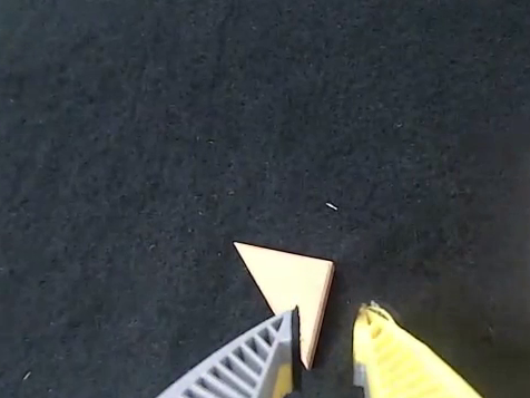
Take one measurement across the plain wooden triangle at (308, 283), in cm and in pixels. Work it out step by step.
True size ≈ 2.4 cm
Edges: (270, 306), (334, 269)
Apparent size = √((334 − 270)² + (306 − 269)²) = 74 px
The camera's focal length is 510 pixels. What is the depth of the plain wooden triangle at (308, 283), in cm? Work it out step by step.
Distance from the camera = focal length × true size ÷ apparent size = 510 × 2.4 ÷ 74 = 16.5 cm
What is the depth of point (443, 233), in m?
0.168
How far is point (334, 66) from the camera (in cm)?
20.0
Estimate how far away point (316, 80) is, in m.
0.199
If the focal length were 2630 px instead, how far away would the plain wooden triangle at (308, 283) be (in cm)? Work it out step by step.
Distance from the camera = focal length × true size ÷ apparent size = 2630 × 2.4 ÷ 74 = 85.3 cm
